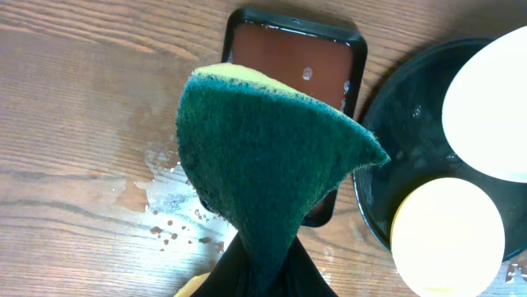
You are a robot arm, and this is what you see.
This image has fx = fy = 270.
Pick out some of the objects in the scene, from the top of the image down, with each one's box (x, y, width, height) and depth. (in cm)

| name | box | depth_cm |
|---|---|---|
| white round plate | [442, 26, 85, 156] | 31.3 |
| black round tray | [353, 39, 174, 222] | 40.5 |
| yellow object | [391, 178, 114, 119] | 42.9 |

